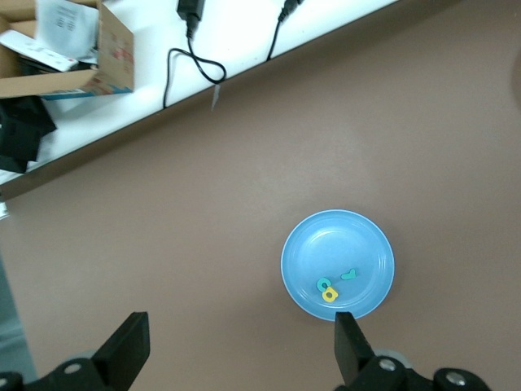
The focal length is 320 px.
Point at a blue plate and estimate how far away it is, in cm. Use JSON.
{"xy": [337, 242], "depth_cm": 57.5}
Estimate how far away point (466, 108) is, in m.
0.557
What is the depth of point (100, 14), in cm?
49.5
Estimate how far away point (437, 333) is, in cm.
54.6
